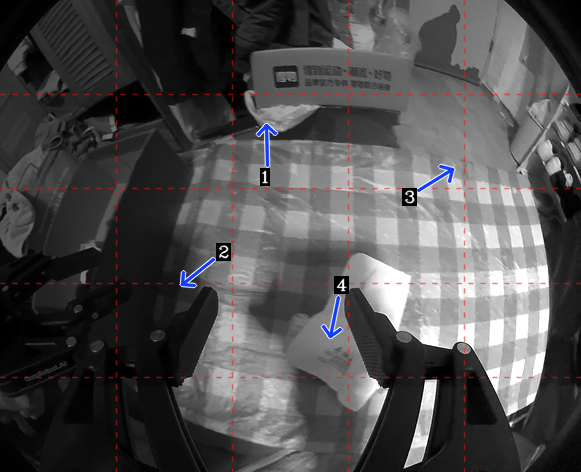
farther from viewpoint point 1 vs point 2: point 1
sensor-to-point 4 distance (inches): 7.4
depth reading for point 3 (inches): 10.0
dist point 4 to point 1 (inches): 17.6
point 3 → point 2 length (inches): 16.2
